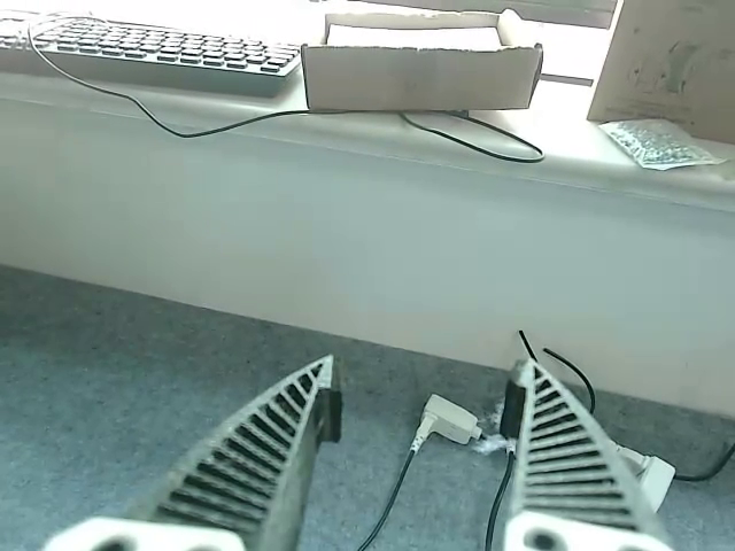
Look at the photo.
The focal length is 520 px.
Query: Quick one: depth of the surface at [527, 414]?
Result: That's 10.5 cm.
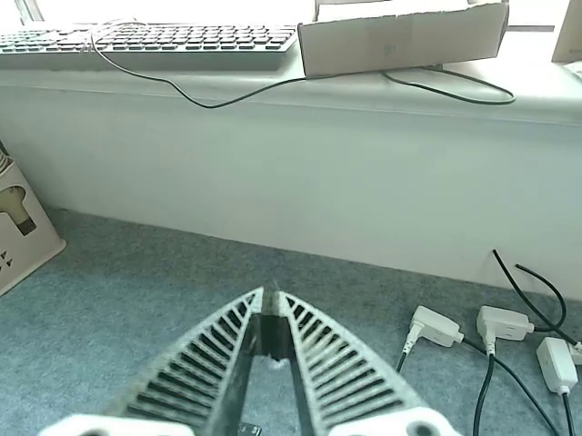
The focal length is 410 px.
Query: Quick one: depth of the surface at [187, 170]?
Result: That's 56.7 cm.
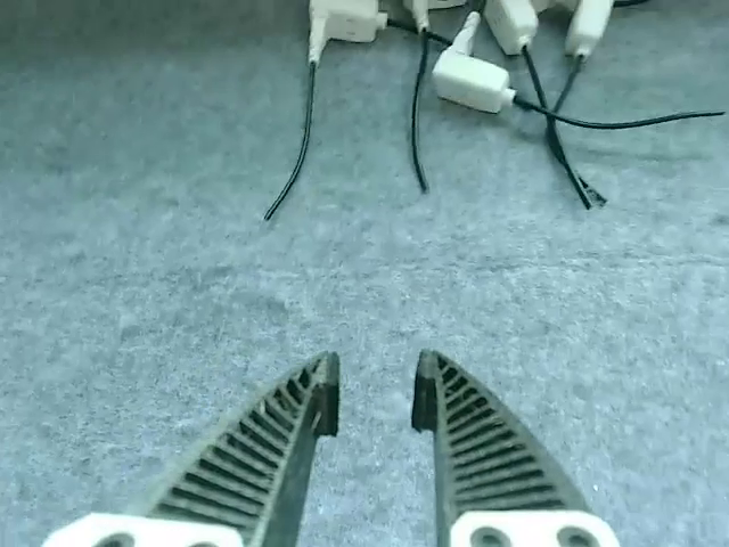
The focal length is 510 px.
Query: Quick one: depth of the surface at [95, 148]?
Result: That's 35.4 cm.
